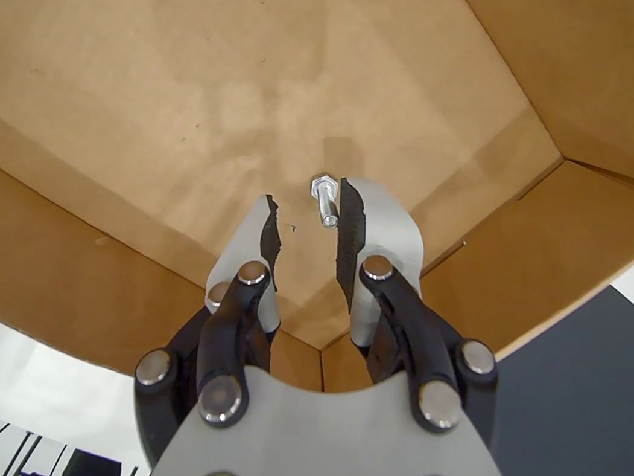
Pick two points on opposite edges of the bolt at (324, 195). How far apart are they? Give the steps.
Real size ≈ 2.7 cm
Edge pixels: (324, 174), (324, 227)
Apparent size = 227 - 174 = 53 px
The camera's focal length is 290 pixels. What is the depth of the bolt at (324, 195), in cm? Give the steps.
Depth = focal length * real size / apparent size = 290 * 2.7 / 53 = 14.8 cm
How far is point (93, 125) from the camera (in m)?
0.13
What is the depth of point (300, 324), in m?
0.20
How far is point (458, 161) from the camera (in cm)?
15.3
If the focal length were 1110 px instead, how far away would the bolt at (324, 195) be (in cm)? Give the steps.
Depth = focal length * real size / apparent size = 1110 * 2.7 / 53 = 56.5 cm
